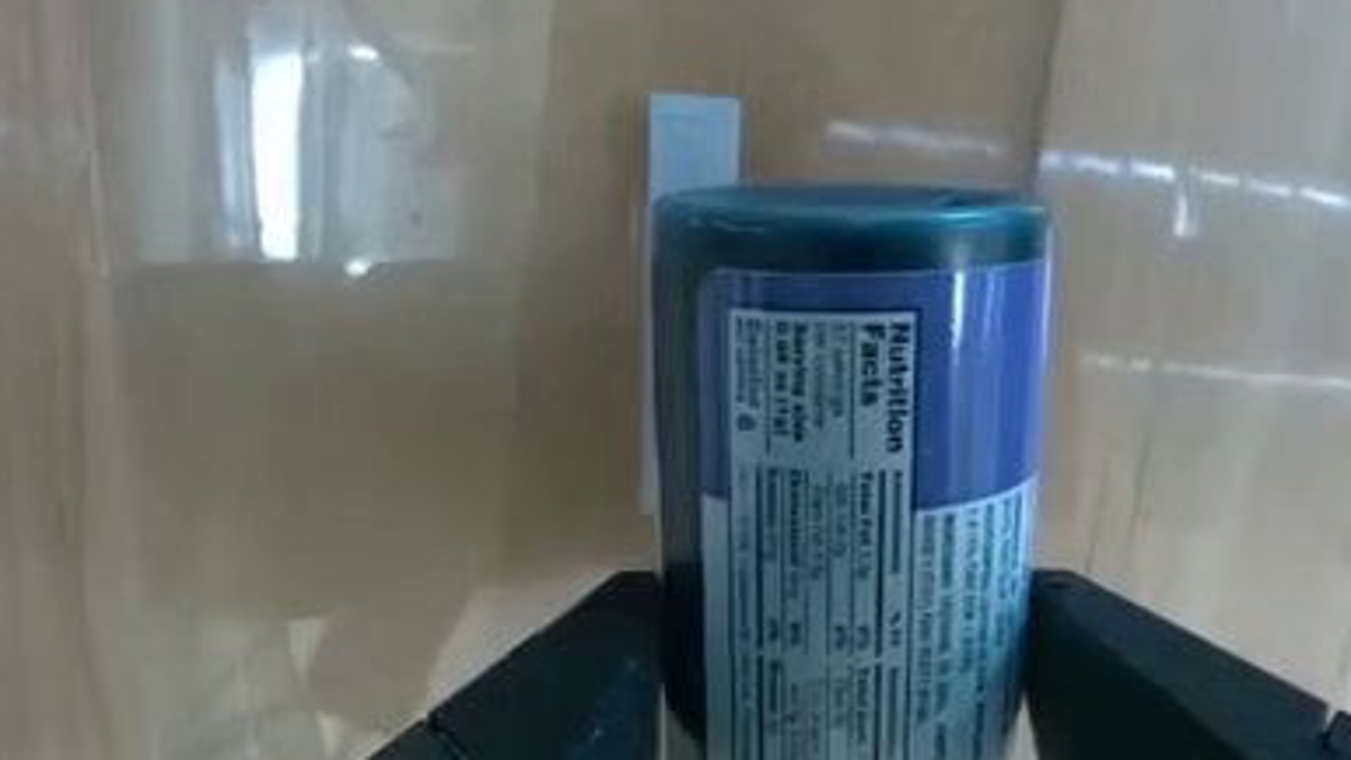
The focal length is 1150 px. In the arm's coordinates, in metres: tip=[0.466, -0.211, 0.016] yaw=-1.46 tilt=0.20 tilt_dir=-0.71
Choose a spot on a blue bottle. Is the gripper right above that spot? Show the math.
Blue bottle: at (848, 621)
Where the gripper would land: (870, 637)
Gap right in the image ≈ -0.007 m
Gap up in the image ≈ 0.010 m
Image right, in the arm's axes = (cos(yaw), sin(yaw)) = (cos(-1.46), sin(-1.46)) = (0.111, -0.994)
Image up, in the arm's axes = (-sin(yaw), cos(yaw)) = (0.994, 0.111)
Move = gap right × image right + gap up × image up = -0.007 × (0.111, -0.994) + 0.010 × (0.994, 0.111) = (0.009, 0.008) m
New position = tip + move = (0.466, -0.211) + (0.009, 0.008) = (0.475, -0.203) m
Distance to move = √(0.009² + 0.008²) = 0.012 m
Lined up (within 0.02 m)? 0.012 < 0.02, so yes
